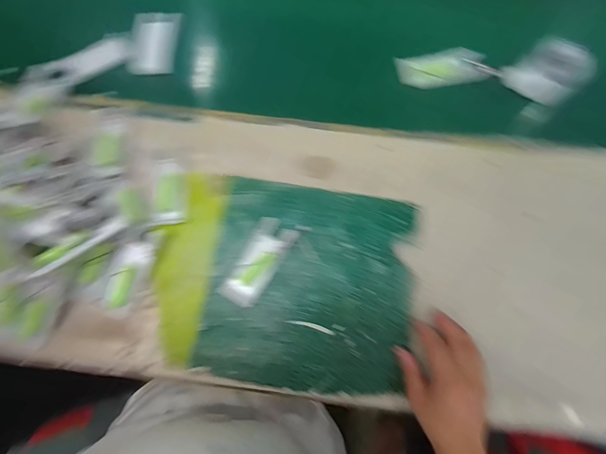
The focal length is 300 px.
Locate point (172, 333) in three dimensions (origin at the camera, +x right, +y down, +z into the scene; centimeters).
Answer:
(-15.5, 12.6, 35.6)

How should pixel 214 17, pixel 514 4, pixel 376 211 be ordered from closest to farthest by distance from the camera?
1. pixel 376 211
2. pixel 514 4
3. pixel 214 17

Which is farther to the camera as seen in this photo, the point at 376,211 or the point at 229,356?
the point at 376,211

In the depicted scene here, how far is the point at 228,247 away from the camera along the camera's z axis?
0.378 m

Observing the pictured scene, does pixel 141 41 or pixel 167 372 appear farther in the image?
pixel 141 41

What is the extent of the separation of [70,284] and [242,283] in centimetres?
19.9

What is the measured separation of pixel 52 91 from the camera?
17.15 inches

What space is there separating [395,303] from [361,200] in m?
0.134

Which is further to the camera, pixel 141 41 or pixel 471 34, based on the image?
pixel 471 34

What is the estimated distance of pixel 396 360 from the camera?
346 millimetres

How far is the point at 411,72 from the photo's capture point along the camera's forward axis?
0.441m

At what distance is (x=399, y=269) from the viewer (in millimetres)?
374

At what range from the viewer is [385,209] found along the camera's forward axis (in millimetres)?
389

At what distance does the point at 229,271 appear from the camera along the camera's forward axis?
0.370 metres

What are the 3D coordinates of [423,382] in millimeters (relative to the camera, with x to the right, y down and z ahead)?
(129, 166, 324)

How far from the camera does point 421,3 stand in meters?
0.721

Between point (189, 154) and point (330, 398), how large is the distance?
0.352 meters

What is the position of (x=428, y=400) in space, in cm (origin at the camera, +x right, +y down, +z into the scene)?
(13.0, 18.0, 31.5)

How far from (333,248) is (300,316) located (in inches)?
3.62

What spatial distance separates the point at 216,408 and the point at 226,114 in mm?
374

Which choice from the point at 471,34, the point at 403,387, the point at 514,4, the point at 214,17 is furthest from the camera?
the point at 214,17

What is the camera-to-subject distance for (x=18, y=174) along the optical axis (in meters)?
0.330

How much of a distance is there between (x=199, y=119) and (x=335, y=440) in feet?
1.515
